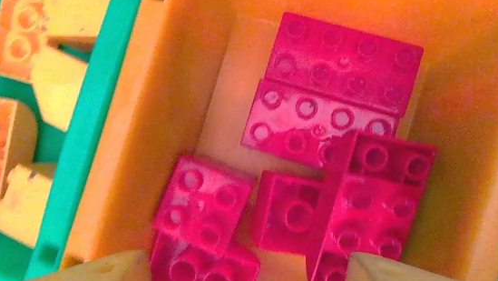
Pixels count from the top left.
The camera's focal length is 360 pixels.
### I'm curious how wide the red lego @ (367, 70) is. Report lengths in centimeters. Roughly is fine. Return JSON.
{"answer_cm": 3}

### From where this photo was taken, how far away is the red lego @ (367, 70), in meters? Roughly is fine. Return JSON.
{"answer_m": 0.15}

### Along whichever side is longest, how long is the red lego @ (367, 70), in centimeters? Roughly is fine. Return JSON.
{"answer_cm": 6}

